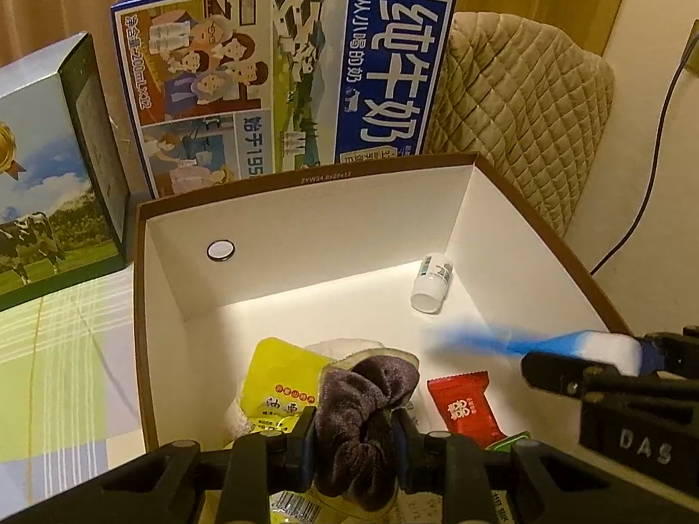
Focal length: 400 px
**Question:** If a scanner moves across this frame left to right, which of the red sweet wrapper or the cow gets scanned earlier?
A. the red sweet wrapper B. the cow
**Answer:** B

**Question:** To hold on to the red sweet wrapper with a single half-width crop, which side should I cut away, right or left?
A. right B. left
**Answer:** B

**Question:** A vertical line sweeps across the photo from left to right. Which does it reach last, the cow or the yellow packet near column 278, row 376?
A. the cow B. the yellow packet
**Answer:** B

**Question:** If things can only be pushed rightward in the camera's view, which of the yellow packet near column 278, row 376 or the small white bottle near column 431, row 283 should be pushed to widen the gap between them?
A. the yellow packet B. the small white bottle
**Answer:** B

